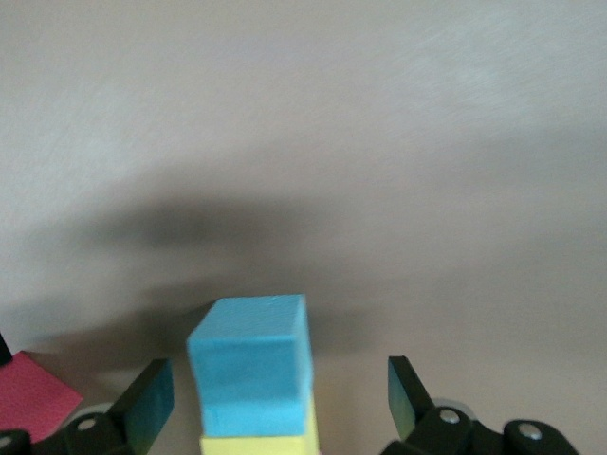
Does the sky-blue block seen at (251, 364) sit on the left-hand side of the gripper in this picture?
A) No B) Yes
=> B
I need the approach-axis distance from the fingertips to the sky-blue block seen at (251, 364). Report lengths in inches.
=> 0.6 in
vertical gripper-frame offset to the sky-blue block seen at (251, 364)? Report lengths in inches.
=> down: 0.3 in
